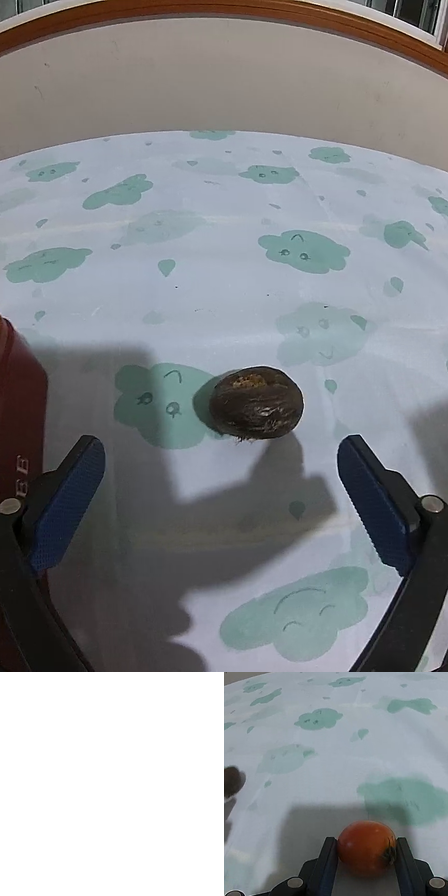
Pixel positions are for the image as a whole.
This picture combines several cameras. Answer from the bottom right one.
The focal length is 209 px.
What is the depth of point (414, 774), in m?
0.168
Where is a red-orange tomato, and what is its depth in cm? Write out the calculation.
Location: (366, 848)
Opposite edges: (337, 847), (395, 849)
Size in the image = √((395 - 337)² + (849 - 847)²) = 58 px
Physical size ≈ 3.1 cm
Distance = focal length · physical size / size in the image = 209 · 3.1 / 58 = 11.2 cm
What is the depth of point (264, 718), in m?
0.271
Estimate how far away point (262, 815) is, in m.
0.157
